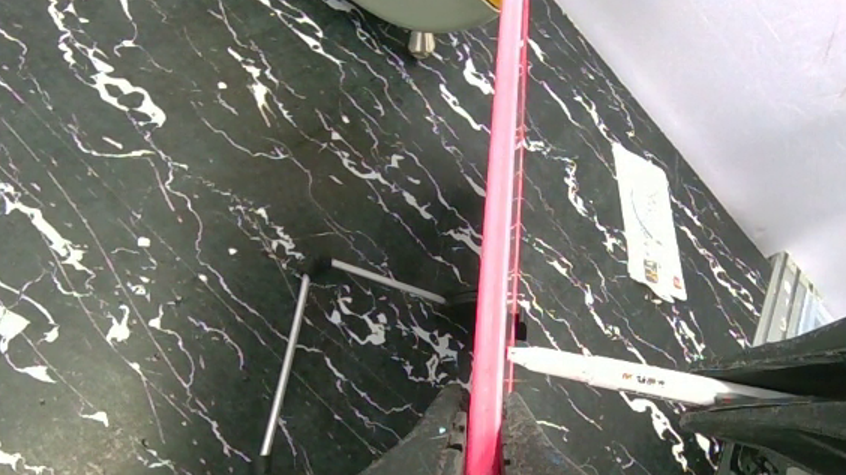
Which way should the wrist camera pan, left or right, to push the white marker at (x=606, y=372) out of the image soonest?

left

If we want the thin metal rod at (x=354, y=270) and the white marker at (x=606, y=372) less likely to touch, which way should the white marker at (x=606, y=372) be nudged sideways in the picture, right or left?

right

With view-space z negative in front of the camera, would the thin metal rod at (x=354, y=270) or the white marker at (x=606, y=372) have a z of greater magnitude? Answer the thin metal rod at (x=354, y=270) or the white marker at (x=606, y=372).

the thin metal rod

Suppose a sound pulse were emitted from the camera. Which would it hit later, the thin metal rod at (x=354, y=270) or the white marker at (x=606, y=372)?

the thin metal rod

